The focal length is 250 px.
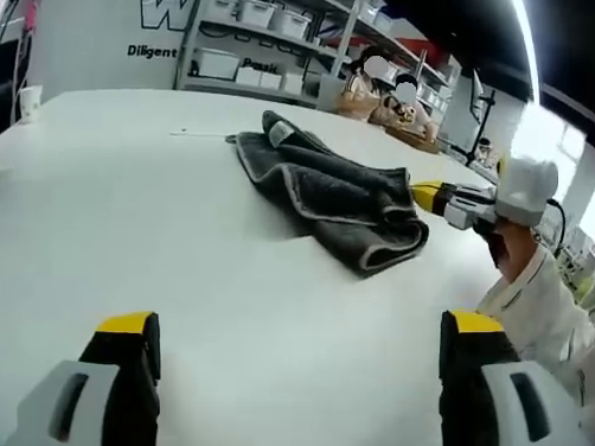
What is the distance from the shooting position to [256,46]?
227.9cm

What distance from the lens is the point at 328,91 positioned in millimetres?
1724

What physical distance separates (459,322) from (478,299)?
241 millimetres

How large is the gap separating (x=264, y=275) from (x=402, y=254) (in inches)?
6.69

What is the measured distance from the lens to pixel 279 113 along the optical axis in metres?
0.88

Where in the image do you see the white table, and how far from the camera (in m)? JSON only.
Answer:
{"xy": [91, 217], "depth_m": 0.188}

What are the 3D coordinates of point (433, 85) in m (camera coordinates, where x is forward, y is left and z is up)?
(4.091, -2.832, 2.783)

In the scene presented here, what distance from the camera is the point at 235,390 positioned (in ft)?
0.40

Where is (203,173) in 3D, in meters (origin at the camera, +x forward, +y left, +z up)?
(0.326, 0.130, 0.067)

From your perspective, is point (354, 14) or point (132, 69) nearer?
point (132, 69)

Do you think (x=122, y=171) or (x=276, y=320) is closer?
(x=276, y=320)

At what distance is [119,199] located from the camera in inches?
8.81

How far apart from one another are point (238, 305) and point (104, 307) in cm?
10.1

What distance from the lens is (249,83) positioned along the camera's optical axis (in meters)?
2.13

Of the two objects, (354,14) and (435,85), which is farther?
(435,85)

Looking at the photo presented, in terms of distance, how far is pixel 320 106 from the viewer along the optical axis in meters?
1.77

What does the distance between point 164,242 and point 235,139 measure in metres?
0.32

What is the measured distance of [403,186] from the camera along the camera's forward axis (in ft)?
0.99
